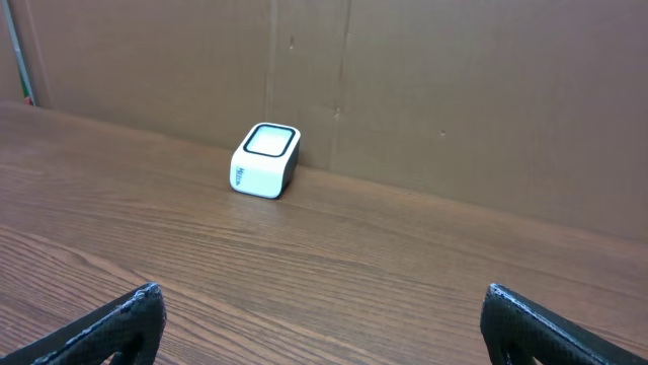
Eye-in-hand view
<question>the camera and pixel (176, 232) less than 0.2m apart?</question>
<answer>no</answer>
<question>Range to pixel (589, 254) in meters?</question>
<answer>0.480</answer>
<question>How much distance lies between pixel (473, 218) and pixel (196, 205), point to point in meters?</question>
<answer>0.442</answer>
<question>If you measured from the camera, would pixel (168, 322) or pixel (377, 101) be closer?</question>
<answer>pixel (168, 322)</answer>
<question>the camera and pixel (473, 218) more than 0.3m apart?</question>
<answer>yes</answer>
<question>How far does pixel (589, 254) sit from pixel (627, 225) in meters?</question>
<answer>0.112</answer>
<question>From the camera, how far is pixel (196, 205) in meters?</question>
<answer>0.491</answer>
